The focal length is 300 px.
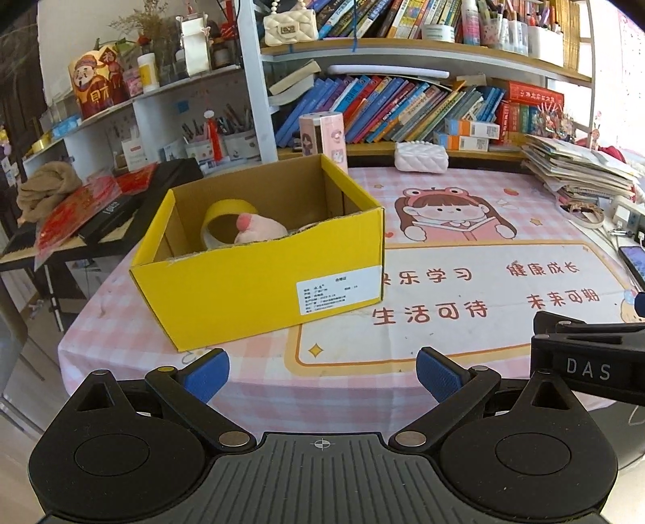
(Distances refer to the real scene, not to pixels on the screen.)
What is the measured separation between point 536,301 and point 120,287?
0.606 metres

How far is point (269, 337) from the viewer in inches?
12.23

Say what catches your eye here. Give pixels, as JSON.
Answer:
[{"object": "pink plush toy", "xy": [258, 234]}, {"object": "yellow tape roll", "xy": [228, 216]}]

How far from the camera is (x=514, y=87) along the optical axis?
1.958 feet

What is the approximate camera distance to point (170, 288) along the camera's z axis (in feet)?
0.817

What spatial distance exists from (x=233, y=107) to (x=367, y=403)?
0.976 metres

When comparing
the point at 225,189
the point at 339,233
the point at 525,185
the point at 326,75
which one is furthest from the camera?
the point at 326,75

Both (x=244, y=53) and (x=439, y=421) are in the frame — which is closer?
(x=439, y=421)

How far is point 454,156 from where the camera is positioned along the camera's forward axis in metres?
0.678

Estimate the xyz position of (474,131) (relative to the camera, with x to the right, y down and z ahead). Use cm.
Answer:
(38.8, -37.9, 64.2)

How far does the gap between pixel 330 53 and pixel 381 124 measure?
24.1 cm

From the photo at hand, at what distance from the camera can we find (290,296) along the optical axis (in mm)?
294

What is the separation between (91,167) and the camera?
879 mm

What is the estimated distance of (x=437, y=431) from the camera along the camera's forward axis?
61 mm

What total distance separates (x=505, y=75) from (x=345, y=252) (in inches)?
38.18

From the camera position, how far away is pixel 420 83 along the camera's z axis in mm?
633

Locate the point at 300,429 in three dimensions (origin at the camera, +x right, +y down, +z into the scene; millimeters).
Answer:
(-27, 171, 311)
